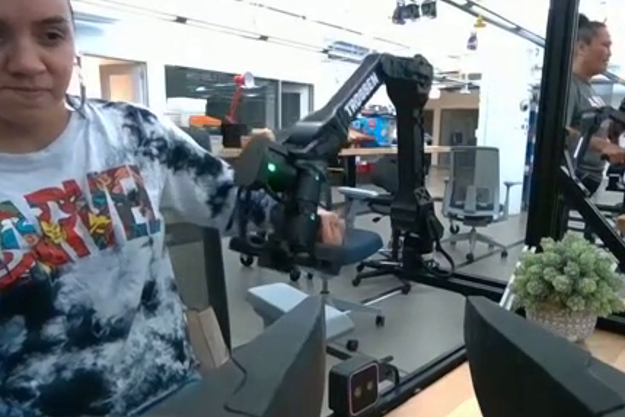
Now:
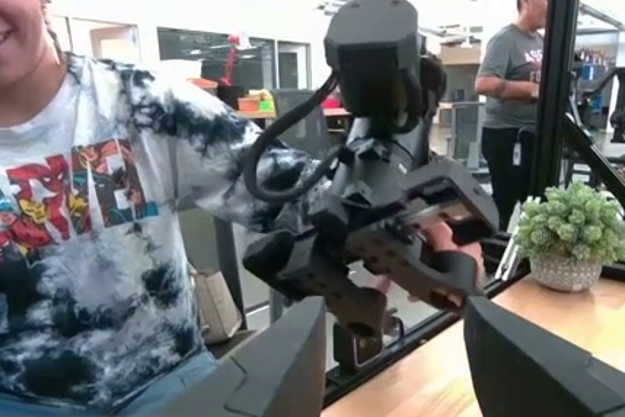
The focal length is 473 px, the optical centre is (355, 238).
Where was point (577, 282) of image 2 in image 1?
[572, 333]
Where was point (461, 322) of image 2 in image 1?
[456, 372]
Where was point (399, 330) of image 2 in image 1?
[395, 378]
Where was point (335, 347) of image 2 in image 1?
[330, 392]
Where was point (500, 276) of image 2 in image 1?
hidden
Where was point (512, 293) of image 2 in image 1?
hidden
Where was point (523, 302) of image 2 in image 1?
hidden
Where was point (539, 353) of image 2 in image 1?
on the gripper
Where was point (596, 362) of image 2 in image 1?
on the gripper
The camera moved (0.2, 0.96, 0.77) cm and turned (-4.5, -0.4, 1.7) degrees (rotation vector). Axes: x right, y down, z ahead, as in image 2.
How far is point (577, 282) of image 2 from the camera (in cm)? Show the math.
In image 1: (572, 333)
Lens distortion: small
Corrected for the turn = (572, 333) rotated by (4.5, 0.4, -1.7) degrees = (576, 289)
Parallax in y = 289 - 282 = 7 px, too small to triangulate
Depth ≈ 57.7 cm
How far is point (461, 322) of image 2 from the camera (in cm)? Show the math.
In image 1: (456, 372)
Lens distortion: small
Corrected for the turn = (456, 372) rotated by (4.5, 0.4, -1.7) degrees = (461, 330)
Parallax in y = 330 - 322 = 8 px, too small to triangulate
Depth ≈ 51.4 cm
